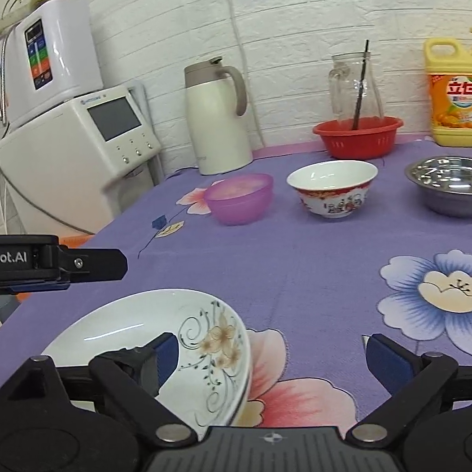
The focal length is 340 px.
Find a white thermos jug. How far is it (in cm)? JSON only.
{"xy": [215, 102], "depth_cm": 64.8}
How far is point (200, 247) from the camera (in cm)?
41.0
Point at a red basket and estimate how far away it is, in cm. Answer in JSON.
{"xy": [372, 141], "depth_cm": 57.4}
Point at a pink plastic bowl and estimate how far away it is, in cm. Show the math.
Location: (238, 200)
Edges: (209, 207), (272, 192)
Size in pixels = √((272 − 209)² + (207 − 192)²) = 65 px
Actual size ≈ 8.5 cm
Depth = focal length × actual size / size in pixels = 340 × 8.5 / 65 = 44.5 cm
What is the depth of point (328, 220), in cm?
40.7
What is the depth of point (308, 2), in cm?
59.8
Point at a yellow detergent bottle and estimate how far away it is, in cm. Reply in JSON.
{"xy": [459, 76], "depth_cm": 52.2}
